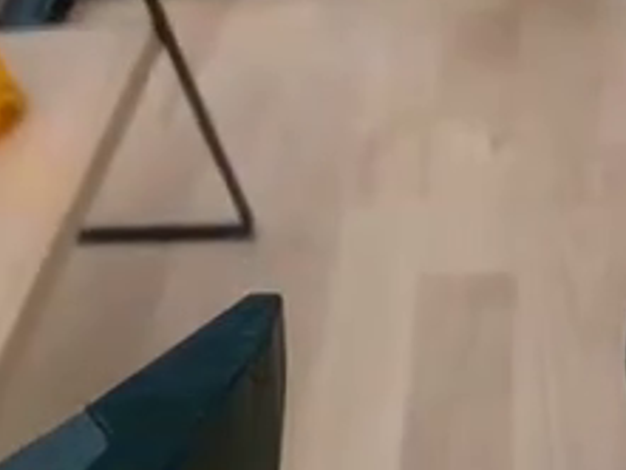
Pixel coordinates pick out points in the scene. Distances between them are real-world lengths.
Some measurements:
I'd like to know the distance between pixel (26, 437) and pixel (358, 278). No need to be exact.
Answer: 7in
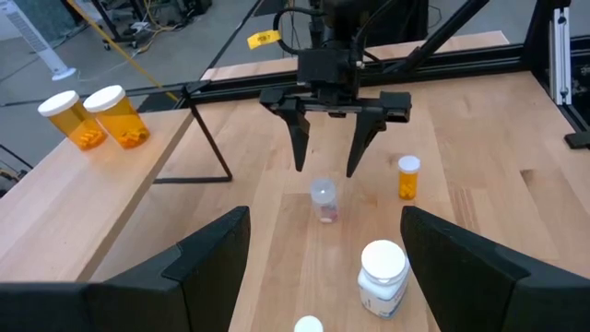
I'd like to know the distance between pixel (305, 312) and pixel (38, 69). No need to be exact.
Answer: 203in
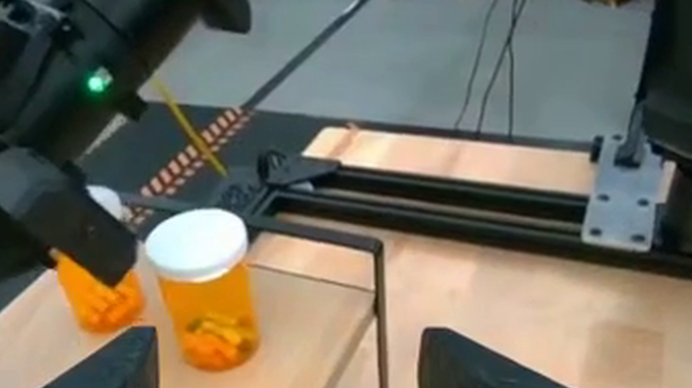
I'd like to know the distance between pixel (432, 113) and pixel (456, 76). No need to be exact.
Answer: 14in
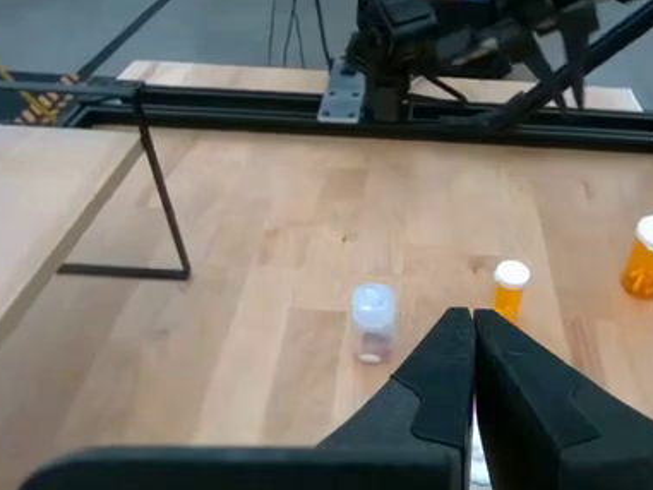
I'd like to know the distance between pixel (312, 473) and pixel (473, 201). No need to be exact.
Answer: 22in
